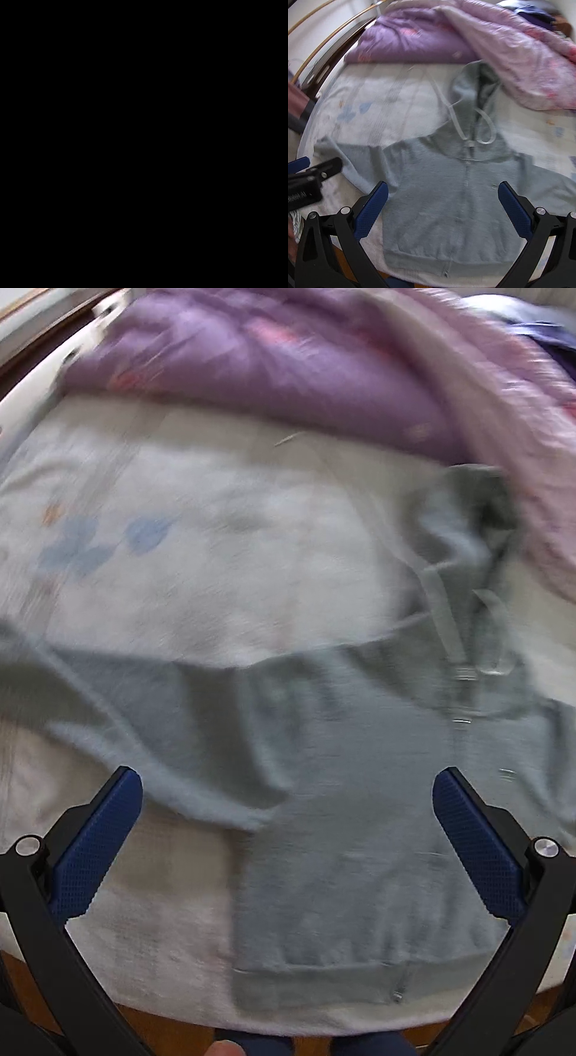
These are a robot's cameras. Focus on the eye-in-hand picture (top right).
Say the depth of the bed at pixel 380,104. Depth: 48.2 cm.
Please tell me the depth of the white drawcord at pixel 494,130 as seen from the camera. Maybe 40.6 cm.
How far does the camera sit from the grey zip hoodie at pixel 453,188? It's 35.9 cm away.
